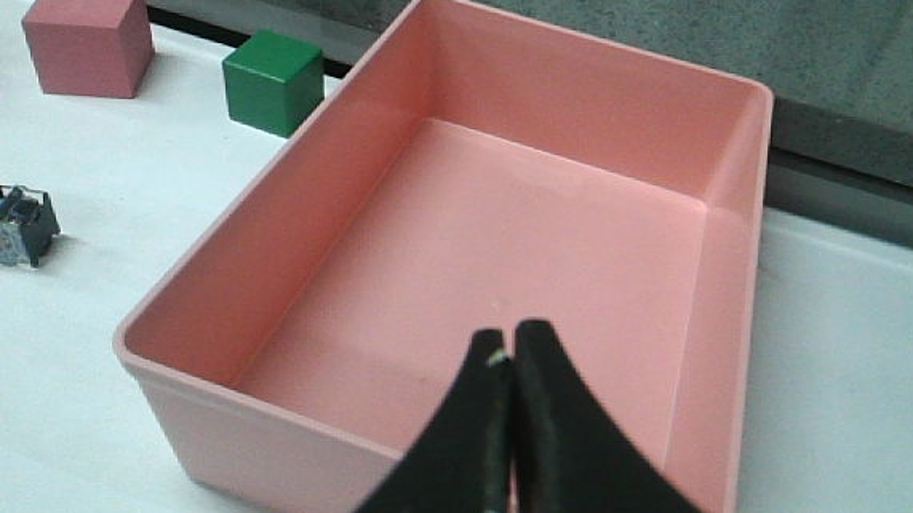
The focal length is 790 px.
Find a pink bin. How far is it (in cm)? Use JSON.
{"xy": [506, 168], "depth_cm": 55.1}
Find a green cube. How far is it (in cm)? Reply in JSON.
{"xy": [275, 72], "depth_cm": 52.6}
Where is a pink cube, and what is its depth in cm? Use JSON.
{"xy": [87, 24], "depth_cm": 52.0}
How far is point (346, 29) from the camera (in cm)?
58.2
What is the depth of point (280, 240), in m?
0.405
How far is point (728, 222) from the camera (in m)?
0.466
